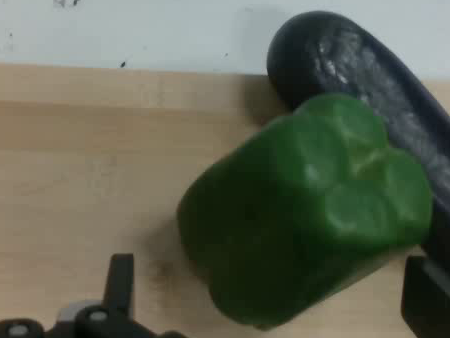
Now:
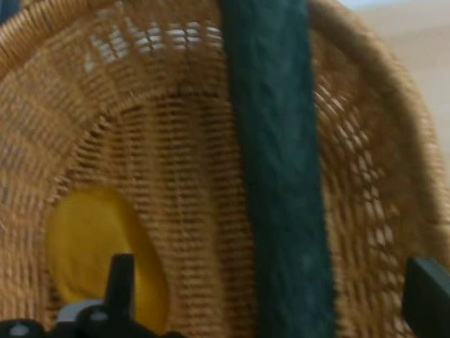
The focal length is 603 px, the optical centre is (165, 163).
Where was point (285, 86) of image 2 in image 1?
out of view
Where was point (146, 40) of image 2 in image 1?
out of view
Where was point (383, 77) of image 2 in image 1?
out of view
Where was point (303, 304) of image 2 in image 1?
out of view
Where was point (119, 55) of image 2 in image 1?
out of view
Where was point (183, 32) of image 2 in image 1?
out of view
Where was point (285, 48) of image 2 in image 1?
out of view
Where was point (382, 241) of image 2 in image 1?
out of view
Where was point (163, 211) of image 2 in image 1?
out of view
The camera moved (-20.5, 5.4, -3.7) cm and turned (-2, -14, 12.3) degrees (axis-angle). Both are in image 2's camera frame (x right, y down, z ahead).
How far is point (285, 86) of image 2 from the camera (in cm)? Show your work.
Same point in image 1: out of view, so can't triangulate
Depth by eye ≈ 25.6 cm
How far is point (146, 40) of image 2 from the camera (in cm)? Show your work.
Same point in image 1: out of view, so can't triangulate
Depth by eye ≈ 35.4 cm
